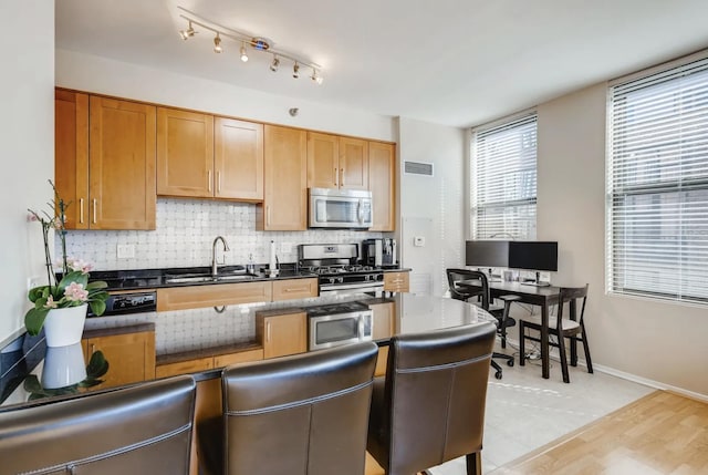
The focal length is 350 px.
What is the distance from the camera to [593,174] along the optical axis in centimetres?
343

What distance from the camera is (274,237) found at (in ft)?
13.0

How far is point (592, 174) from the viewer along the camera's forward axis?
3436 millimetres

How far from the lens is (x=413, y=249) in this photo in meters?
4.47

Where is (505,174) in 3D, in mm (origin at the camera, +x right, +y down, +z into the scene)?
(1903, -795, 4395)

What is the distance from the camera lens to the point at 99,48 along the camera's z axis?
2.79 meters

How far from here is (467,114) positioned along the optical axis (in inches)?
169

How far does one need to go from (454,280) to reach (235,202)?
8.22 feet

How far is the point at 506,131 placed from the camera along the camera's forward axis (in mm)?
4398

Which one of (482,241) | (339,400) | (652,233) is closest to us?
(339,400)

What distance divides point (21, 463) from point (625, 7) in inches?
133

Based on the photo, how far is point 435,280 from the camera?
15.1 ft

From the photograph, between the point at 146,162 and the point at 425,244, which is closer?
the point at 146,162

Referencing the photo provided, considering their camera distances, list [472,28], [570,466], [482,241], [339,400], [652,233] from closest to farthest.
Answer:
1. [339,400]
2. [570,466]
3. [472,28]
4. [652,233]
5. [482,241]

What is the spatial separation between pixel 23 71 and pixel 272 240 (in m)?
2.66

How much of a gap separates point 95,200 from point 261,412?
2.89 meters

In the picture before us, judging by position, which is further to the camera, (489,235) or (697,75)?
(489,235)

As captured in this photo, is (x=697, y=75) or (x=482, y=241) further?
(x=482, y=241)

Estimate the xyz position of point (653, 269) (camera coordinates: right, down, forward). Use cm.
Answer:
(263, 28, 306)

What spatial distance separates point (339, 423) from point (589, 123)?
3829 mm

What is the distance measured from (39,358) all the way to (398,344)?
113cm

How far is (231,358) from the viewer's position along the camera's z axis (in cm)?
115

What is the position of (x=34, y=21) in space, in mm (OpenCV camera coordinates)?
(-1376, -930, 1503)
